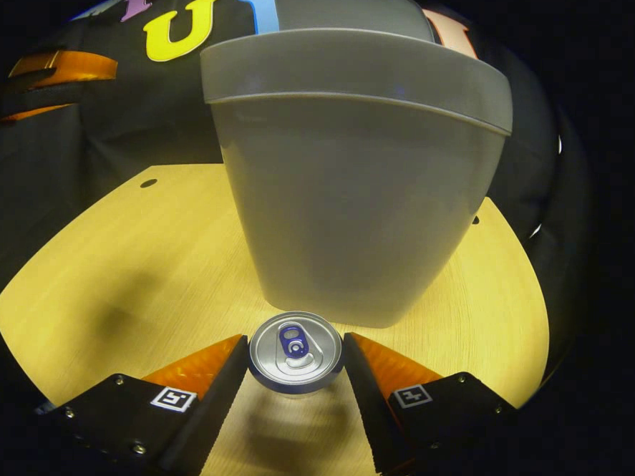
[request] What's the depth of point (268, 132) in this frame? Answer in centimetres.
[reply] 10.1
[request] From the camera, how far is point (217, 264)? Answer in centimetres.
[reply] 29.6
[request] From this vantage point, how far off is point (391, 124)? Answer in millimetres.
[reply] 87
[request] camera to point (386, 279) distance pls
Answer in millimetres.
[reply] 166
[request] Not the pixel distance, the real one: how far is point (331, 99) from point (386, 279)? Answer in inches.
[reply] 5.5
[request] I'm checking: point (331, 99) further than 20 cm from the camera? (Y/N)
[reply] N
